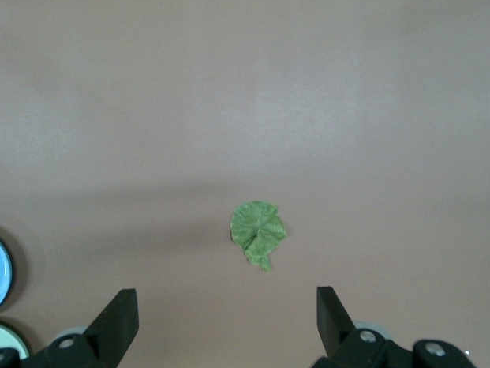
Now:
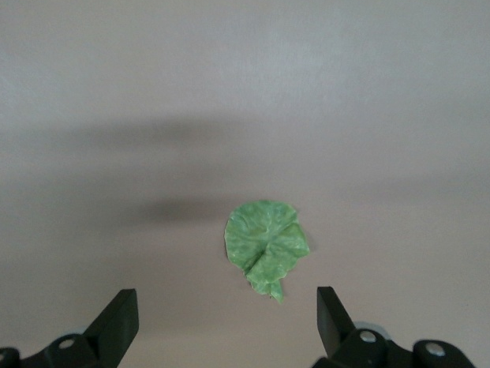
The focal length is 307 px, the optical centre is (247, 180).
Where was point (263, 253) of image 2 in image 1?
[256, 235]
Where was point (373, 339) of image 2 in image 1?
on the gripper
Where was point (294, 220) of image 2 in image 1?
[275, 214]
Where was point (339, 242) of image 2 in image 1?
[306, 229]
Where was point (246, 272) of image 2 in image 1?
[245, 250]
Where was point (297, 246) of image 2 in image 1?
[277, 231]
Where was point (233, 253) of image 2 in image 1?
[236, 236]
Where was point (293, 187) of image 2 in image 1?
[274, 192]
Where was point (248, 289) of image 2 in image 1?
[246, 262]
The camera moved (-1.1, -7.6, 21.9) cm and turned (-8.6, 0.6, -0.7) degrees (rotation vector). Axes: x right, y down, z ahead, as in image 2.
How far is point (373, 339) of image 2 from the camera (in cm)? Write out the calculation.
Same point in image 1: it moves with the camera, so can't triangulate
Depth: about 10.1 cm
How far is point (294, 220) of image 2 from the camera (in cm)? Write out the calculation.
Same point in image 1: (275, 214)
Lens distortion: small
Without the rotation = (275, 214) rotated by (8.6, -0.6, 0.7) degrees = (271, 168)
Shift in y = 168 - 220 = -52 px
Pixels from centre = 168 - 180 = -12 px
Depth = (focal length * move down - pixels from centre * move ahead) / shift = (307 * (-7.6) - (-12) * 21.9) / (-52) = (-2333.2 - (-262.8)) / (-52) = -2070.4 / (-52) = 39.8 cm
